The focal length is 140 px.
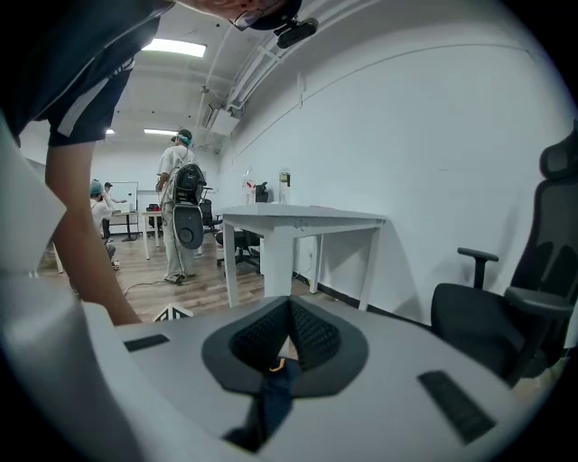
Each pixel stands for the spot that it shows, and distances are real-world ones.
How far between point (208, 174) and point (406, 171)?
5.375 m

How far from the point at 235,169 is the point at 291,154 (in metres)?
2.092

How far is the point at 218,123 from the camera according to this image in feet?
7.669

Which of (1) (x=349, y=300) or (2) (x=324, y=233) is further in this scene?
(1) (x=349, y=300)

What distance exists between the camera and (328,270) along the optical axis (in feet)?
3.922

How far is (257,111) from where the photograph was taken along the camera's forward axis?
2.048 m

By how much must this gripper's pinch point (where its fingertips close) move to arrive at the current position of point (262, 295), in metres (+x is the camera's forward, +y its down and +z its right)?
(1.049, 0.531, -0.243)

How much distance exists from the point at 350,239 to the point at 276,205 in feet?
2.999

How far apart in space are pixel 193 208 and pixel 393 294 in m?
1.775

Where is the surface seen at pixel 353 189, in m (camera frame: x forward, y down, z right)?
(0.971, -0.318, 0.490)

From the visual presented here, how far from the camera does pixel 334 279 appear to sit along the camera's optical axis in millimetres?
1145

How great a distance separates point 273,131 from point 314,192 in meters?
1.270

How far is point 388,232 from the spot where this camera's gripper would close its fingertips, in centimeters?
95.8

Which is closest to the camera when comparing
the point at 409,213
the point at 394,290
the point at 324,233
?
the point at 324,233

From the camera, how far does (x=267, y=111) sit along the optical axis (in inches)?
70.68

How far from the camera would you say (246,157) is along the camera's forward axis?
2.465 meters

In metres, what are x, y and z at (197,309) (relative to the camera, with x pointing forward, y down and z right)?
(0.833, 0.591, -0.700)

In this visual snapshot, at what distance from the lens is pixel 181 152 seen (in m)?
1.049

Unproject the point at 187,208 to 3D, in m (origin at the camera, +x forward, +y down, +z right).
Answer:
(1.064, -0.204, -0.934)

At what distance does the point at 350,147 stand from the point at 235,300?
1.385 metres

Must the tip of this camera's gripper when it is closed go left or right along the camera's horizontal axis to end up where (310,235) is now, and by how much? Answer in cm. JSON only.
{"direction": "right", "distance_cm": 6.0}

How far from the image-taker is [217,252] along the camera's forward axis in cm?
178.5

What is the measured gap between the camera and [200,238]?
45.26 inches

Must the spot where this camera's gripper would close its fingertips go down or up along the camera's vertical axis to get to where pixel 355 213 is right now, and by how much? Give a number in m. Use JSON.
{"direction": "up", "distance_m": 0.116}

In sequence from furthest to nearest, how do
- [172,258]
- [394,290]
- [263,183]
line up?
[263,183]
[172,258]
[394,290]

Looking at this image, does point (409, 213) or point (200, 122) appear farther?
point (200, 122)
